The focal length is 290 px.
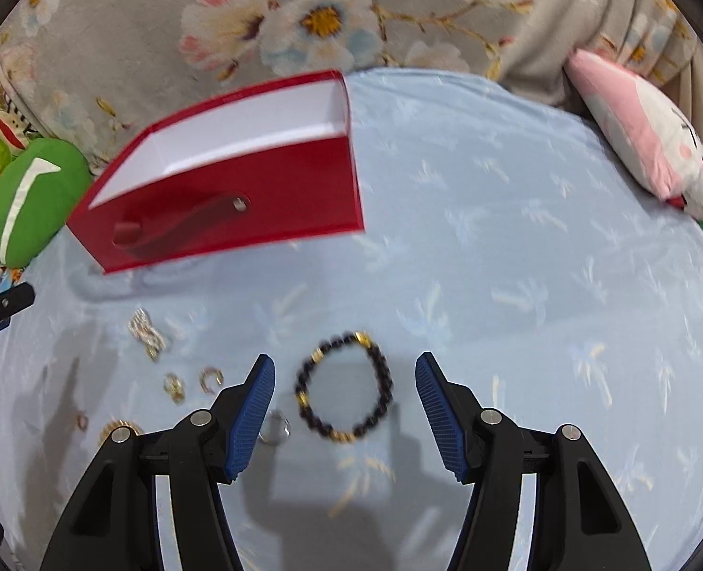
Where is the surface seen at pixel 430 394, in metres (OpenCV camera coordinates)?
(0.029, 0.040, 0.100)

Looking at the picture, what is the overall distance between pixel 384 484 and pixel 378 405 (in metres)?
0.05

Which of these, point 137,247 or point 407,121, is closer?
point 137,247

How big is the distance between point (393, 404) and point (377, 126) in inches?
14.88

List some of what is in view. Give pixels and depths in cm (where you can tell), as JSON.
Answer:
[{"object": "bead bracelet", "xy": [345, 389]}, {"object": "pale blue bedsheet", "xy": [508, 255], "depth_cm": 22.1}]

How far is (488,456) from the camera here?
0.06 meters

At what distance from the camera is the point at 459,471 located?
0.208ft

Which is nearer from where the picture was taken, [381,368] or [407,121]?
[381,368]

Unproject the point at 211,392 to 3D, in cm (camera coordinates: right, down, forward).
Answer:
(-9.5, 7.4, 17.4)

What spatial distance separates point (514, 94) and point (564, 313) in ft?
1.62

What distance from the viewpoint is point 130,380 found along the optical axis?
18.2cm

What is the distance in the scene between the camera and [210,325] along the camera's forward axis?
0.21 m

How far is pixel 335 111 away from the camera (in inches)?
14.97

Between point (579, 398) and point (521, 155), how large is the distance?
0.32m

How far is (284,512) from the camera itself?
4.93 inches

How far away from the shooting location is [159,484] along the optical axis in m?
0.13

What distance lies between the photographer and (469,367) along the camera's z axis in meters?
0.17
